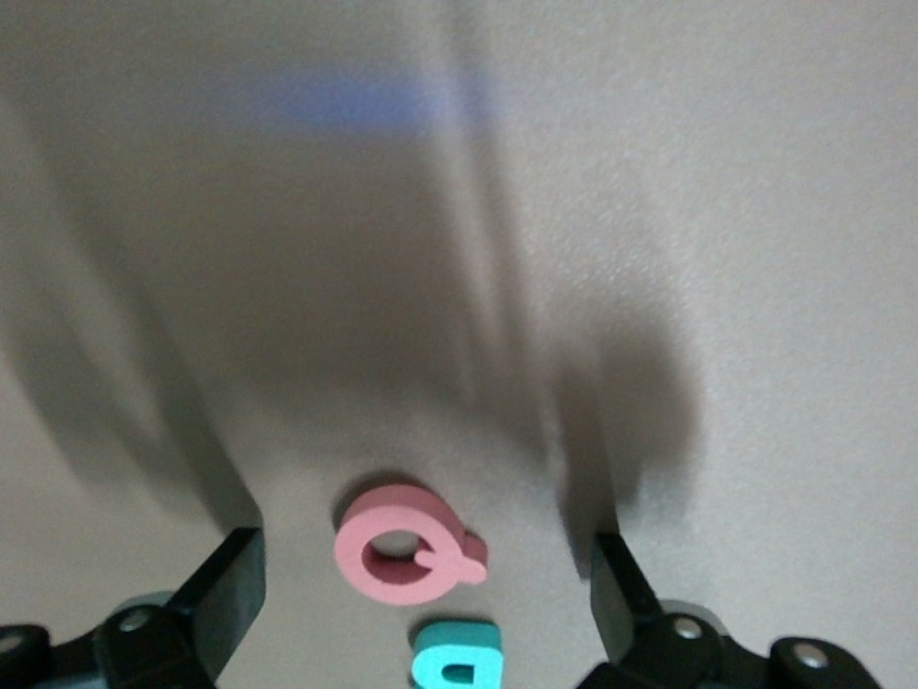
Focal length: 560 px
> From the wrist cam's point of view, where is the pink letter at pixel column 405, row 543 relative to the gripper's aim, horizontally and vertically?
0.5 cm to the left / 1.4 cm up
